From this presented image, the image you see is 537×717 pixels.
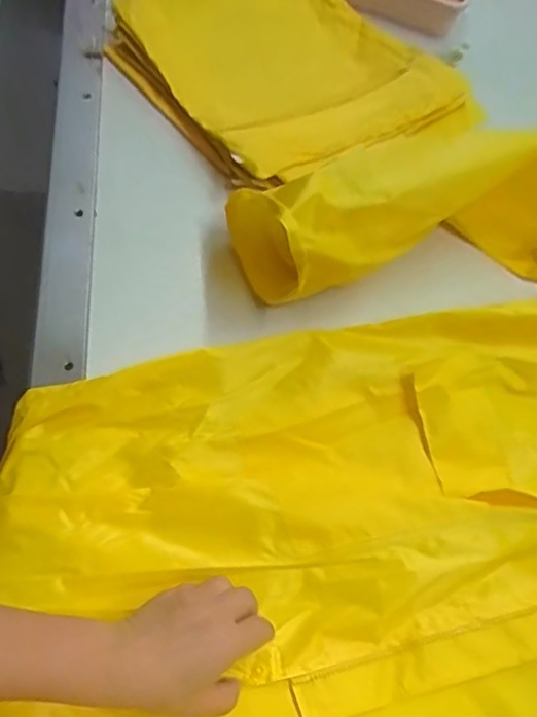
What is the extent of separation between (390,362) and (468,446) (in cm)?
10.0

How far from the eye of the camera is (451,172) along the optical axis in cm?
60.8

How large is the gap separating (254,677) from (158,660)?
105mm

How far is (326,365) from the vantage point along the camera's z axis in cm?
56.8

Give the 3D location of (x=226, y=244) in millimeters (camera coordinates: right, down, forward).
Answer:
(-47, -112, 677)

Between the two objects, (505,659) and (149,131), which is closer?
(505,659)

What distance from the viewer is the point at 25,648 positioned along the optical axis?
31.7cm

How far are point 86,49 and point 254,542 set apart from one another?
664 millimetres

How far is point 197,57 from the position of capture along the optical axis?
81.1cm

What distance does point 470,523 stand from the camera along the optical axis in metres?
0.497

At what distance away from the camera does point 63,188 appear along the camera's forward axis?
693 millimetres

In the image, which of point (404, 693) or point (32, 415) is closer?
point (404, 693)

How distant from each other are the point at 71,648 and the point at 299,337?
1.126ft

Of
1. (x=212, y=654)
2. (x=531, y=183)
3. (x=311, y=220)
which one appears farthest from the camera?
(x=531, y=183)

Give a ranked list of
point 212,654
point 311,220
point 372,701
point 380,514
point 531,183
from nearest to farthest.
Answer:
point 212,654, point 372,701, point 380,514, point 311,220, point 531,183

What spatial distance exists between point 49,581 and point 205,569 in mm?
121

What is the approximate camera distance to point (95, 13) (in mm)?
875

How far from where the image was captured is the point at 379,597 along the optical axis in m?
0.463

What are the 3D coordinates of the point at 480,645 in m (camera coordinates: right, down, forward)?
(0.163, 0.222, 0.468)

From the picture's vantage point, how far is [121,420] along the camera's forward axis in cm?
53.0

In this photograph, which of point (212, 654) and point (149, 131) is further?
point (149, 131)

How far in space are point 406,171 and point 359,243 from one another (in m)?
0.070

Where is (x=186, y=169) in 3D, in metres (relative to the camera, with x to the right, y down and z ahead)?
(-0.095, -0.202, 0.732)
